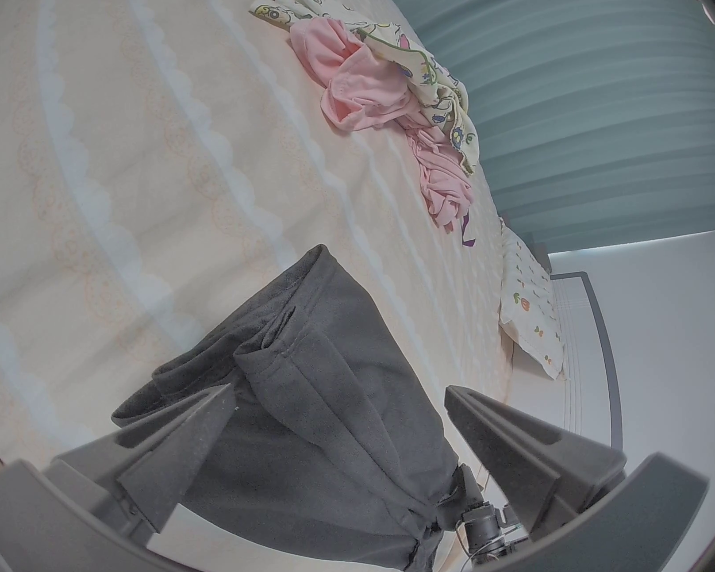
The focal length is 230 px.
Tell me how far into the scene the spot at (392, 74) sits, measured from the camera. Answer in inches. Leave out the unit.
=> 7.7
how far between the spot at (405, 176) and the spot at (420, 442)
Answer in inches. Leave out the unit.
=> 13.1
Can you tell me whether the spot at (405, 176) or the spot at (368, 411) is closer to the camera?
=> spot at (368, 411)
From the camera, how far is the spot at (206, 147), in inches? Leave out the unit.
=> 4.2
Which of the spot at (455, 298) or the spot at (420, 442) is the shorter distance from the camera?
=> spot at (420, 442)
